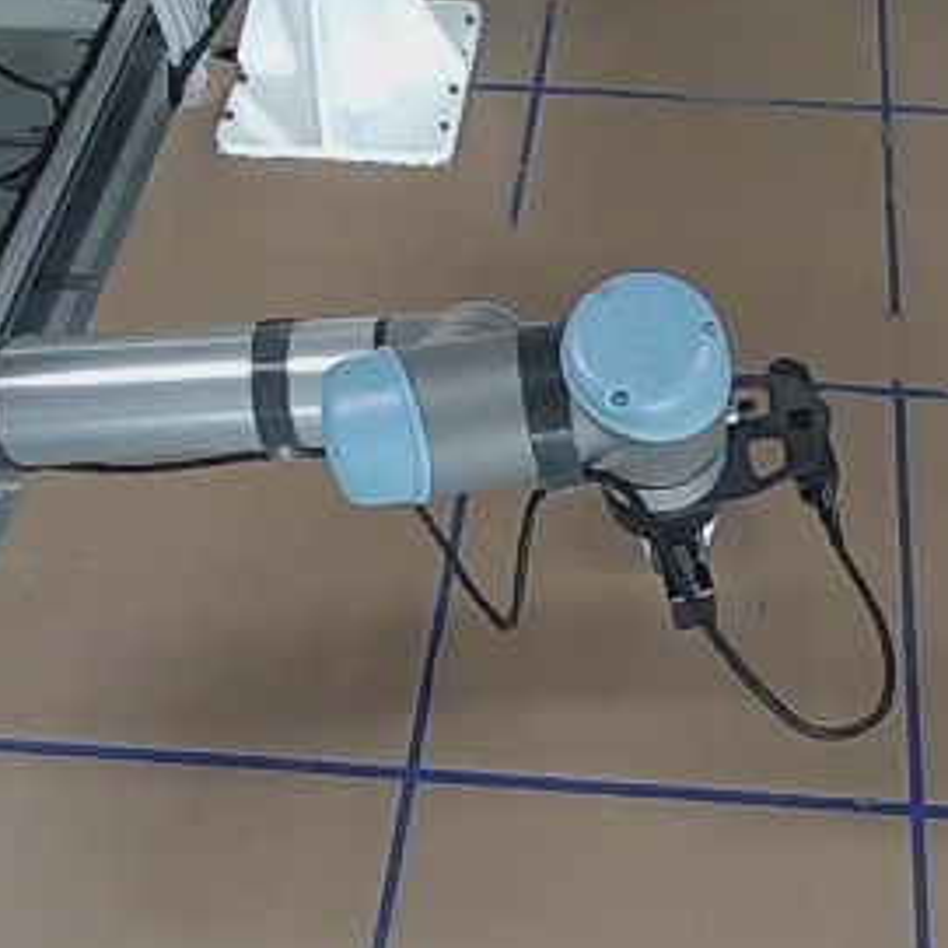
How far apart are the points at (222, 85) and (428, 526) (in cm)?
63.7
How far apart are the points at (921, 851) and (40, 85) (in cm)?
232.5
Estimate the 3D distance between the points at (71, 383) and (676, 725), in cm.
54.4
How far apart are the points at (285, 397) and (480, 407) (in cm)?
17.6
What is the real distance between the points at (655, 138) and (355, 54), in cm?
33.9
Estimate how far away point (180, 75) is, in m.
1.46
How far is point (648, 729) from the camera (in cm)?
104.5
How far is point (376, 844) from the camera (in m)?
0.99
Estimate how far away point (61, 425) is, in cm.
71.8
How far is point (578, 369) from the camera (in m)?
0.58
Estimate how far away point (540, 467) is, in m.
0.61
